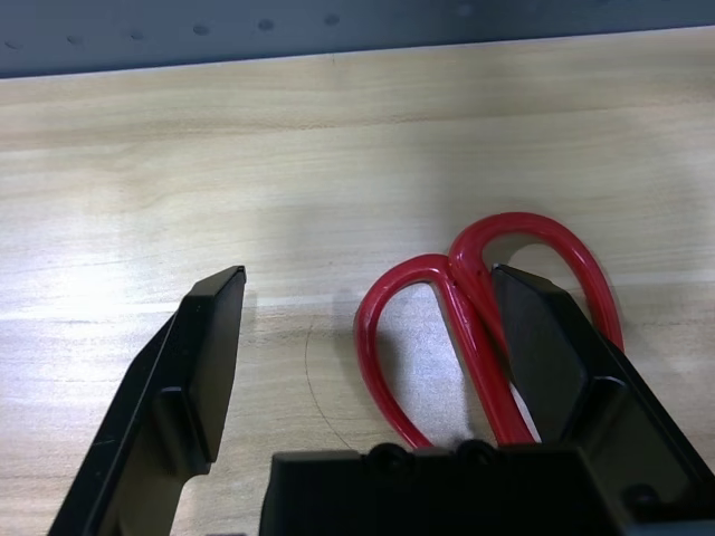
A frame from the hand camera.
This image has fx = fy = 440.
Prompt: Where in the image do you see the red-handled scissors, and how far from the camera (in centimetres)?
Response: [479, 323], 16.4 centimetres

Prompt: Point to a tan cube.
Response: No tan cube in view, so I can't say.

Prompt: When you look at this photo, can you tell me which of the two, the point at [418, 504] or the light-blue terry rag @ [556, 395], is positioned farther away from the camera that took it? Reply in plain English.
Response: I can't find the light-blue terry rag in this picture.

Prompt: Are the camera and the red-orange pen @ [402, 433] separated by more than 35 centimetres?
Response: There isn't a red-orange pen in this view.

